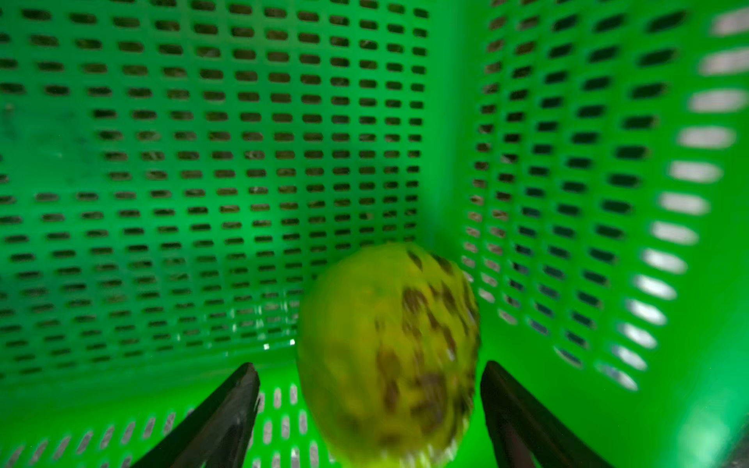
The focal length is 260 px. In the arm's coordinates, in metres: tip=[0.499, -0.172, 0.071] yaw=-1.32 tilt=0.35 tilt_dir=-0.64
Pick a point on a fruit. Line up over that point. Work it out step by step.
Fruit: at (388, 342)
Where the gripper would land: (343, 306)
Gap right in the picture ~ 0.002 m
Gap up in the picture ~ 0.021 m (measured parallel to the ground, though from here the point appears below the landing spot)
Picture right, in the arm's axes = (cos(yaw), sin(yaw)) = (cos(-1.32), sin(-1.32)) = (0.248, -0.969)
Picture up, in the arm's axes = (-sin(yaw), cos(yaw)) = (0.969, 0.248)
Move = gap right * picture right + gap up * picture up = 0.002 * (0.248, -0.969) + 0.021 * (0.969, 0.248) = (0.021, 0.003) m
Goal = tip + move = (0.499, -0.172) + (0.021, 0.003) = (0.520, -0.169) m
Distance to move = sqrt(0.021**2 + 0.003**2) = 0.021 m
Lined up before moving (within 0.02 m)? 0.021 >= 0.02, so no
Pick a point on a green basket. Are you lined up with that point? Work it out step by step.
Green basket: at (227, 140)
Where the gripper would land: (343, 306)
Gap right in the picture ~ -0.045 m
Gap up in the picture ~ 0.078 m
Picture right, in the arm's axes = (cos(yaw), sin(yaw)) = (cos(-1.32), sin(-1.32)) = (0.248, -0.969)
Picture up, in the arm's axes = (-sin(yaw), cos(yaw)) = (0.969, 0.248)
Move = gap right * picture right + gap up * picture up = -0.045 * (0.248, -0.969) + 0.078 * (0.969, 0.248) = (0.064, 0.063) m
Goal = tip + move = (0.499, -0.172) + (0.064, 0.063) = (0.563, -0.109) m
Distance to move = sqrt(0.064**2 + 0.063**2) = 0.090 m
Lined up (within 0.02 m)? 0.090 >= 0.02, so no
